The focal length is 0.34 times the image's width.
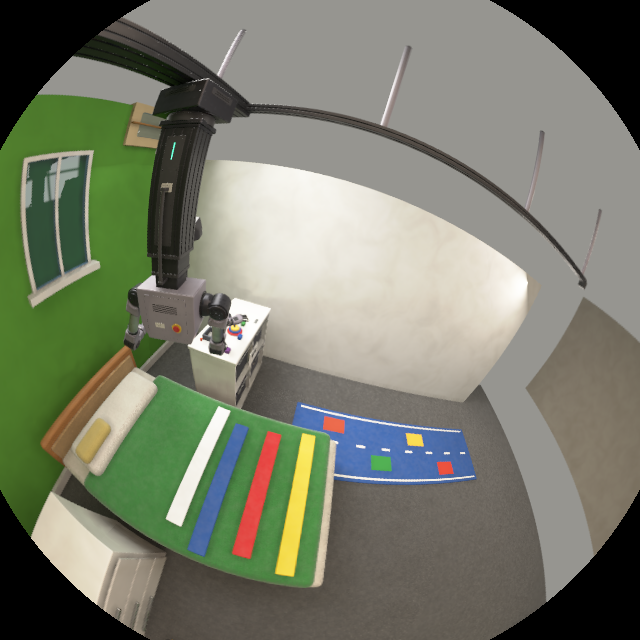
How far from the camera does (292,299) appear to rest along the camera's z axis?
2.42m

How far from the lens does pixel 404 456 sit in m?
2.00

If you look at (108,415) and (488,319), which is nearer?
(108,415)

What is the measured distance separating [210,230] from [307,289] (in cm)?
130.5

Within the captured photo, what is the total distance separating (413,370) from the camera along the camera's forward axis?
2746 mm

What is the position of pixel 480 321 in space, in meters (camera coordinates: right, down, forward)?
(2.056, 0.019, 2.273)

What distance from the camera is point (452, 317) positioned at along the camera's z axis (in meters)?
2.30

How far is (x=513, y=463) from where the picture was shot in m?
1.93

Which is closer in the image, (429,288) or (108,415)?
(108,415)

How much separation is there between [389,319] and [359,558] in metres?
2.47

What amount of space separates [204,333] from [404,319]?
207.0 cm

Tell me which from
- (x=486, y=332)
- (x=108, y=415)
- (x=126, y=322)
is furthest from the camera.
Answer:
(x=486, y=332)

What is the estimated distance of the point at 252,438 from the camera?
50.47 inches

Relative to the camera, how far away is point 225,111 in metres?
0.47

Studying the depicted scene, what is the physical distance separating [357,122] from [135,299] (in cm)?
126.0

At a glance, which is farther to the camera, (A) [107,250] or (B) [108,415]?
(A) [107,250]

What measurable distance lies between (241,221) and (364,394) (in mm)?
2571

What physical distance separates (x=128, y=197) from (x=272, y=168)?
1.37 metres

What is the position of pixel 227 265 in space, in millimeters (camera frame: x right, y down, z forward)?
(-1055, -622, 2285)

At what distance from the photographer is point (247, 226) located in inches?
80.69

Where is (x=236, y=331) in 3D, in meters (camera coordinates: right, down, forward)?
(-0.713, 0.098, 1.772)

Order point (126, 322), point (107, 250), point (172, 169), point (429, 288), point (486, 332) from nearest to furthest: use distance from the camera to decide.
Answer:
point (172, 169) → point (107, 250) → point (126, 322) → point (429, 288) → point (486, 332)

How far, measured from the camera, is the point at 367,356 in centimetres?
269.9
